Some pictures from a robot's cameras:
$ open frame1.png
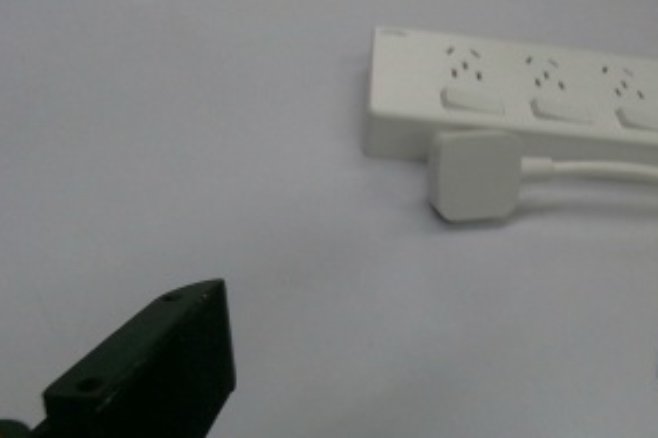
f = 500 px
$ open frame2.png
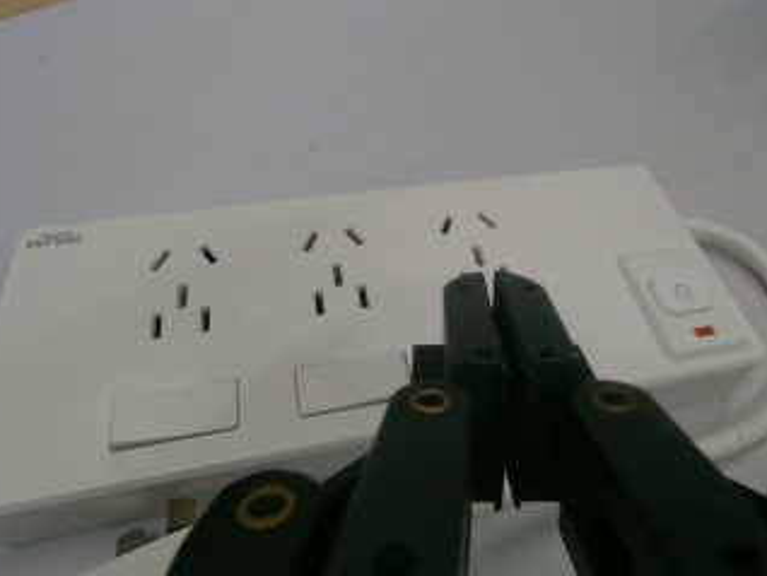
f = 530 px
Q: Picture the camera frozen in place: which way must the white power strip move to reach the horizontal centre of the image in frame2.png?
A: Right.
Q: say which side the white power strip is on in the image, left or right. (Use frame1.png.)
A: Right.
